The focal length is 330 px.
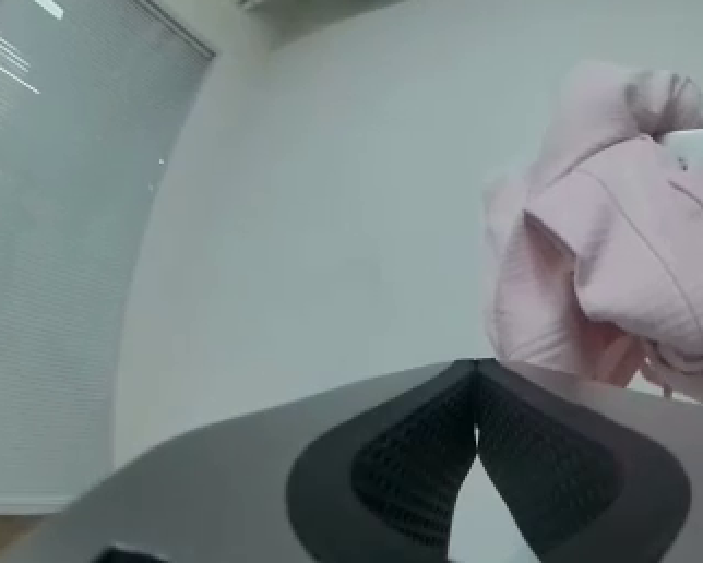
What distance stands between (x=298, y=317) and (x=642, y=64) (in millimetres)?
1388

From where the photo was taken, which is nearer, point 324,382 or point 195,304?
point 324,382

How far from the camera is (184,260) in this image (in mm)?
1675

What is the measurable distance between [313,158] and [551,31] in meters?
1.03

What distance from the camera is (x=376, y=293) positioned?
1.01 meters

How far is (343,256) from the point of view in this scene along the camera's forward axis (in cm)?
111.0

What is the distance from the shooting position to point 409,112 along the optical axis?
105.6 cm

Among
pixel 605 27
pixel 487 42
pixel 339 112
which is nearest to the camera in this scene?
pixel 605 27

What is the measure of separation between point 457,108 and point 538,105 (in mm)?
276

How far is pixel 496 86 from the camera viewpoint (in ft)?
2.80

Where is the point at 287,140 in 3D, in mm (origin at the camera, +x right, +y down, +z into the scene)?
(-318, -615, 1455)

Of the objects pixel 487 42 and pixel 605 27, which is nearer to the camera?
pixel 605 27

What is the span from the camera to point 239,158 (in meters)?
1.68

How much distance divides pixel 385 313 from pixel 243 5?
6.406 ft

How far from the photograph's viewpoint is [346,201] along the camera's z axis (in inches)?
45.27

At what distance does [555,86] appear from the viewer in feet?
2.39

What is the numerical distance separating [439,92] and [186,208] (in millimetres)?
1336

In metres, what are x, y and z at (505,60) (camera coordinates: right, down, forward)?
(0.476, -0.741, 0.848)

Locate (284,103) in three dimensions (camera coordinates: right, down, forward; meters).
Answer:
(-0.380, -0.858, 1.555)

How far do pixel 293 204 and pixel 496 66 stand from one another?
0.92 m

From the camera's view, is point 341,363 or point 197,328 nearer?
point 341,363

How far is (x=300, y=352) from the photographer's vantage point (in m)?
1.16

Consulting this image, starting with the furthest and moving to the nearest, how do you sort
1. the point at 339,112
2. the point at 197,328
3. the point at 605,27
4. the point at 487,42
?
the point at 197,328, the point at 339,112, the point at 487,42, the point at 605,27
